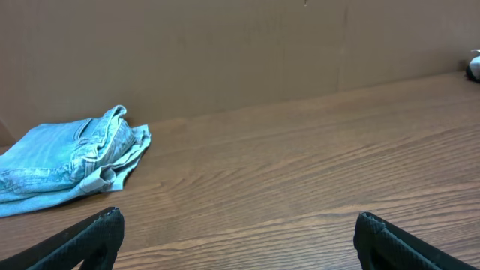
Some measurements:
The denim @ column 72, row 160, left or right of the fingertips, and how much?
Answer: Approximately 288 millimetres to the left.
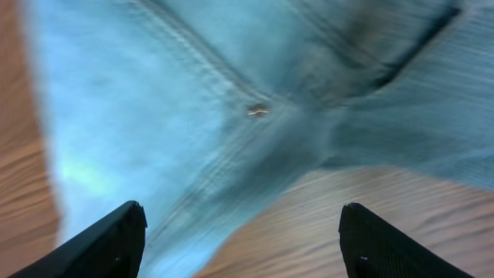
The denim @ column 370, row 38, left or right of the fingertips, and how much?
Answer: Approximately 68 millimetres to the right.
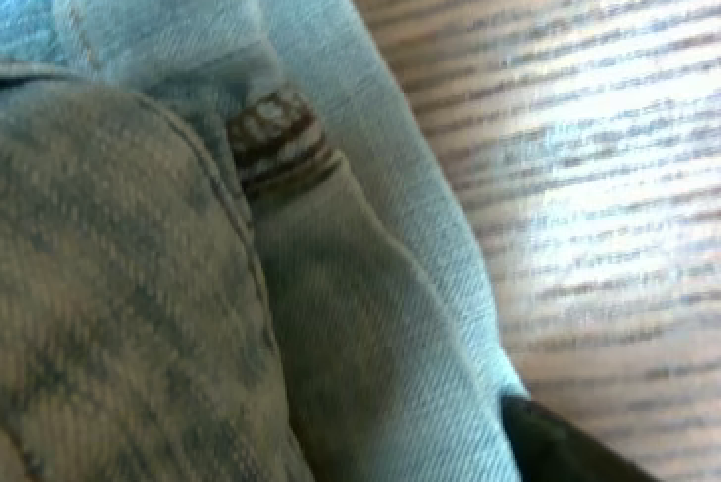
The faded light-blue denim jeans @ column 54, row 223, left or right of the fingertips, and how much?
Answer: Approximately 23 millimetres to the left.
